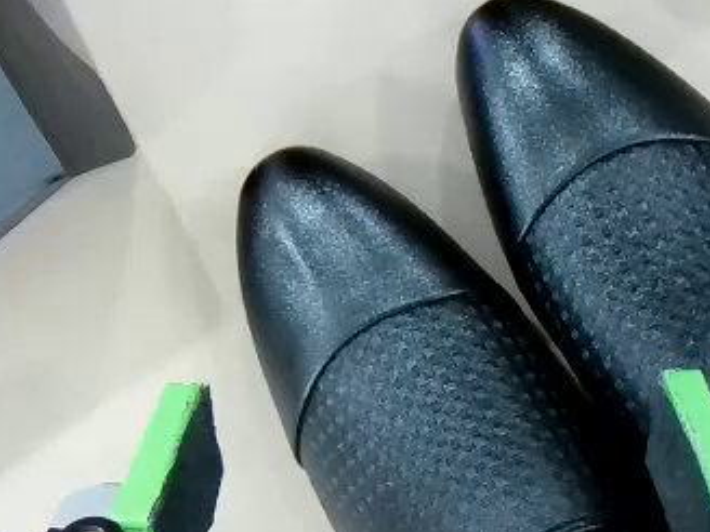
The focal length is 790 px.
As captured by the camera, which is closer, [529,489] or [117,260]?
[529,489]

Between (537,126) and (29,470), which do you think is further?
(29,470)

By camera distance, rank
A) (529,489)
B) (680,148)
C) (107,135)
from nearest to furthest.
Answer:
(529,489) < (680,148) < (107,135)

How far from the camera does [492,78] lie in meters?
0.218

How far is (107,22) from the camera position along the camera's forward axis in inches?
11.24

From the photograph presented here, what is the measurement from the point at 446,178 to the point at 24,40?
15.3 cm

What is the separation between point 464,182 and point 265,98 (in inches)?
3.01

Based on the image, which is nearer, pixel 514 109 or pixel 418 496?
pixel 418 496

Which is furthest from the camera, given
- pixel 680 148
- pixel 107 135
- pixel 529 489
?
pixel 107 135

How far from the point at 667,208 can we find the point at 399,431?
91mm

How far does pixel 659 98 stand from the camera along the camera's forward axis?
20.7 centimetres

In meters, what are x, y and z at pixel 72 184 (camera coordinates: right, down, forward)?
(-0.108, -0.029, 0.287)

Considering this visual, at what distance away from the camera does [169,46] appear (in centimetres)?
28.0

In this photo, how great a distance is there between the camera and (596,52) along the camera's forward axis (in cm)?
21.1

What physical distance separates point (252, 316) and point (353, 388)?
0.045 metres

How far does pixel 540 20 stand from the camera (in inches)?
8.50

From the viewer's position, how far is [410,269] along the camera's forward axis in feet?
0.708

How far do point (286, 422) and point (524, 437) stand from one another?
8.0 cm

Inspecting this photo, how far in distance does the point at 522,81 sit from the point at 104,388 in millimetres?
185

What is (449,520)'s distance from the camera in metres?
0.183

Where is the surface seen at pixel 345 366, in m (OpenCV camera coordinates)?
(-0.003, 0.028, 0.217)

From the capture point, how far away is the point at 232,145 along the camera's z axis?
10.75 inches

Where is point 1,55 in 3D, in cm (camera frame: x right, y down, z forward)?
(-11.0, -6.1, 21.9)
